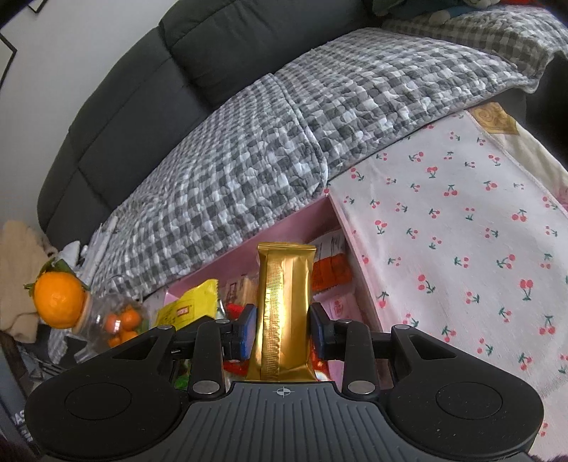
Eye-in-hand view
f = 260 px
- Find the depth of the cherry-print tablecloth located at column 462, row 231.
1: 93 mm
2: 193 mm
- 2: 193 mm
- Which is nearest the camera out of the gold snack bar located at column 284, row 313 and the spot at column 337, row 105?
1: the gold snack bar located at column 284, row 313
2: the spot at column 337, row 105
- 1: the gold snack bar located at column 284, row 313
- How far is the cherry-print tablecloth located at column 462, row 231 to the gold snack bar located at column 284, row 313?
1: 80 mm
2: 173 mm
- 2: 173 mm
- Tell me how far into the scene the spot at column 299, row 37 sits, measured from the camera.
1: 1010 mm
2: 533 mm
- 2: 533 mm
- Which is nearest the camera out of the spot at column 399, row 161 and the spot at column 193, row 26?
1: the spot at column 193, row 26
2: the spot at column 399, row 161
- 2: the spot at column 399, row 161
